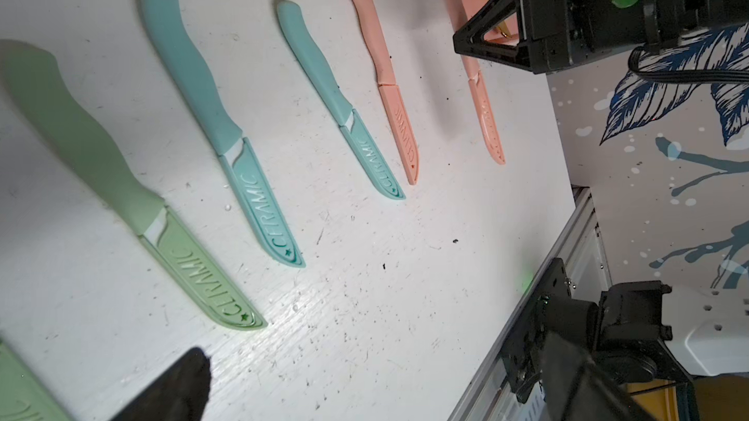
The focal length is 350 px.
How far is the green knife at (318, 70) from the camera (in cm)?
24.9
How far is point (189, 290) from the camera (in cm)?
18.3
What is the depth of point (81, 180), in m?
0.161
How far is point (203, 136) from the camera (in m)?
0.200
